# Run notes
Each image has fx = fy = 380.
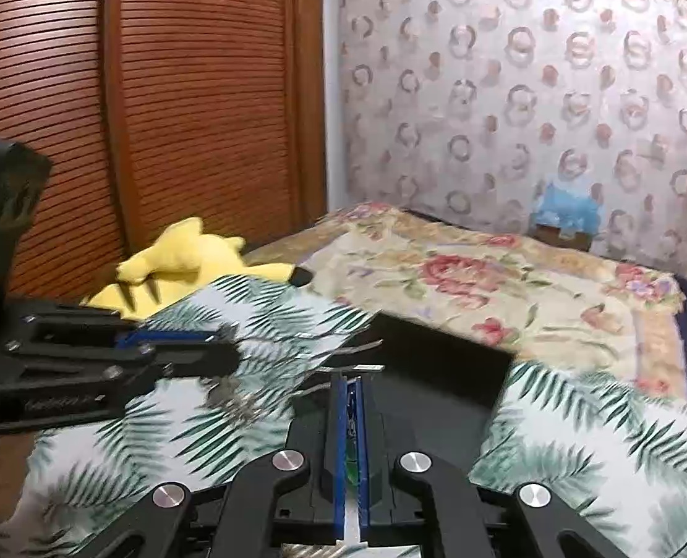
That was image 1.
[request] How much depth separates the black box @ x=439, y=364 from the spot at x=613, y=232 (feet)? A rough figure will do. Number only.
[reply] 4
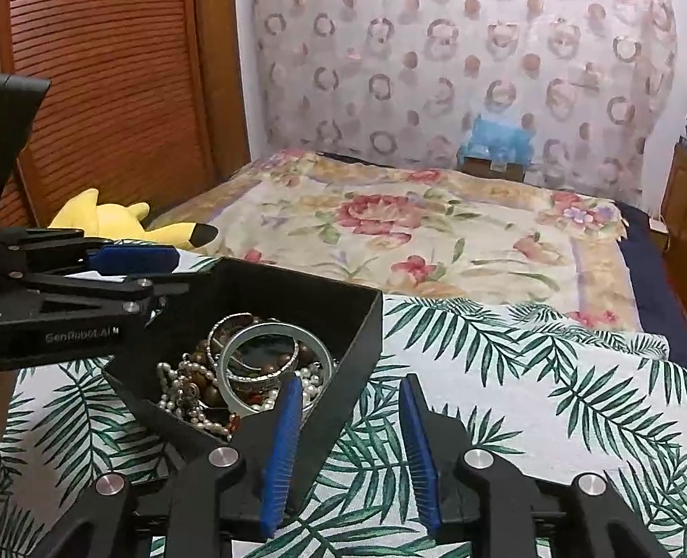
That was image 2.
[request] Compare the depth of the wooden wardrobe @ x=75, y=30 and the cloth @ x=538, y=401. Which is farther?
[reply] wooden wardrobe
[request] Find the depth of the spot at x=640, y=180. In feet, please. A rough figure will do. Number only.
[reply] 5
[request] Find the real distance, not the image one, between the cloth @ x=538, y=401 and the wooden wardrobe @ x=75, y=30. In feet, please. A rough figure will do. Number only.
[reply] 4
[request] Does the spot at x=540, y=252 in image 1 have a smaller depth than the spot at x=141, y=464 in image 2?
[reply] No.
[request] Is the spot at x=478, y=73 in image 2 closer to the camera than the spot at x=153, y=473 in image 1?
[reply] No.
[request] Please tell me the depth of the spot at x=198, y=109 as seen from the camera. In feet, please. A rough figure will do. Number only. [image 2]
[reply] 4
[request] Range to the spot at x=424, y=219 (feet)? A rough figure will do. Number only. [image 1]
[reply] 5
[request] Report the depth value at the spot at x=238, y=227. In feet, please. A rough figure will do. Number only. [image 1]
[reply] 4
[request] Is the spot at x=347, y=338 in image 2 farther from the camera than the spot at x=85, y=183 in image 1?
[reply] No.
